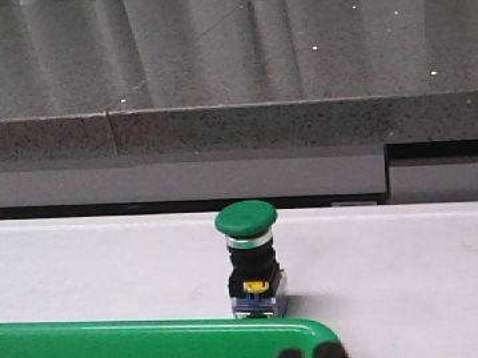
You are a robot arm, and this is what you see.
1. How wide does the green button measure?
Approximately 37 mm
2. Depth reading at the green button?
Approximately 396 mm
